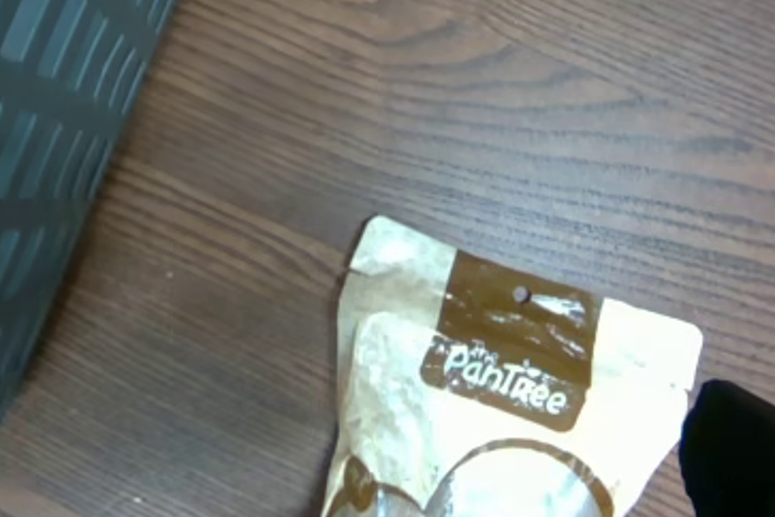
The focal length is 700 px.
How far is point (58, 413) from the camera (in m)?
0.326
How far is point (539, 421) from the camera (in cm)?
30.1
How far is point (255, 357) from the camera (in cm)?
32.4
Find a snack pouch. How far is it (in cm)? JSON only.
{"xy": [515, 379], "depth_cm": 30.0}
